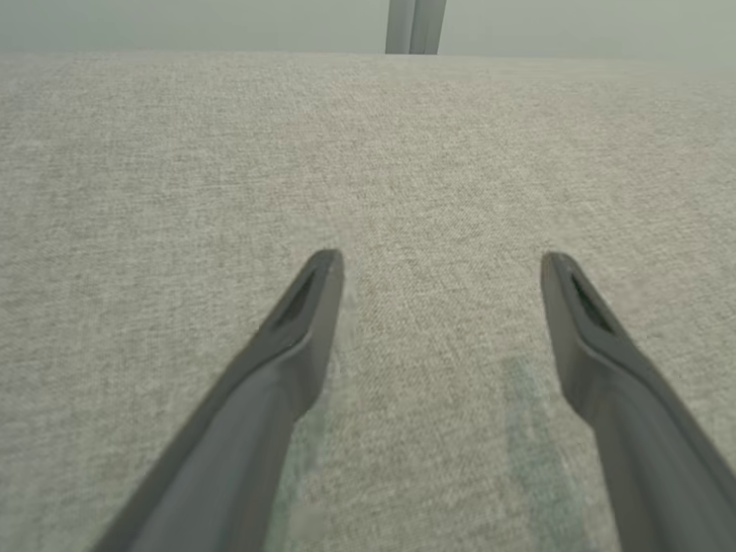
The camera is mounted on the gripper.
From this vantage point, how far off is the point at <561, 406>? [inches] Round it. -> 4 in
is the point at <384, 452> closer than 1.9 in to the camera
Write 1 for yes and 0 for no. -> 0
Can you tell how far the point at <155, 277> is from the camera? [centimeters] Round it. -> 13 cm
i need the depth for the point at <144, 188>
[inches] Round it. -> 6 in
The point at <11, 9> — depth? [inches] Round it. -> 18 in
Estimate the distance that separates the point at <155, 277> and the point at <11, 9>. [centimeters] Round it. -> 50 cm
